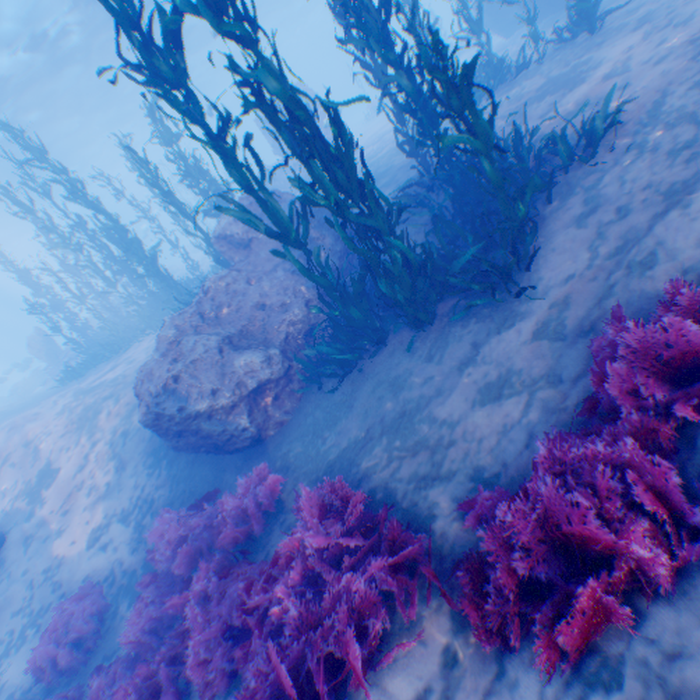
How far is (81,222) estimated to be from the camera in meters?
17.2

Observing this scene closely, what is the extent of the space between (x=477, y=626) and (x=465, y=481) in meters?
1.45

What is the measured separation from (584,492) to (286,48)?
7404 centimetres

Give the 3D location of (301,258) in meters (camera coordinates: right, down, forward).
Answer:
(-1.03, -1.98, 9.53)

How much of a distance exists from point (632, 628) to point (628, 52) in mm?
8744

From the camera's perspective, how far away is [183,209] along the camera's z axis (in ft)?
39.6

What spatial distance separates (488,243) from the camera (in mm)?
6785

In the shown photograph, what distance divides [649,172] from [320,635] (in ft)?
19.5

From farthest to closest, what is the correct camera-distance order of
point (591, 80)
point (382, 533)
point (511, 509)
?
point (591, 80) → point (382, 533) → point (511, 509)

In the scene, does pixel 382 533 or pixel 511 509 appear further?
pixel 382 533

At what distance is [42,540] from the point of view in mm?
10157

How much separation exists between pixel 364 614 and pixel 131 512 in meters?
7.42

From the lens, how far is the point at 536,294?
5454 mm

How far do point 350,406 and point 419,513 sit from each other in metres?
2.69

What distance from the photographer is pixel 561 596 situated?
9.33ft

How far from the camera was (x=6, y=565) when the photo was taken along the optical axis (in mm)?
10326

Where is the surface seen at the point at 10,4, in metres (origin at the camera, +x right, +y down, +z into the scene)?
(-13.71, -13.96, 17.52)

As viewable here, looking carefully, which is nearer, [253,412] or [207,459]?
[253,412]

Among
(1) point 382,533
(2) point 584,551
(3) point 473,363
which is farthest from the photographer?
(3) point 473,363

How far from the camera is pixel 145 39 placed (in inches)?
212

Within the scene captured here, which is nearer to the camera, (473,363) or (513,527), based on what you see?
(513,527)

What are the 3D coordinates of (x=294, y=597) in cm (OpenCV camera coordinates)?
(-49, 220, 407)

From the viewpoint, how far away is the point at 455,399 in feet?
17.8
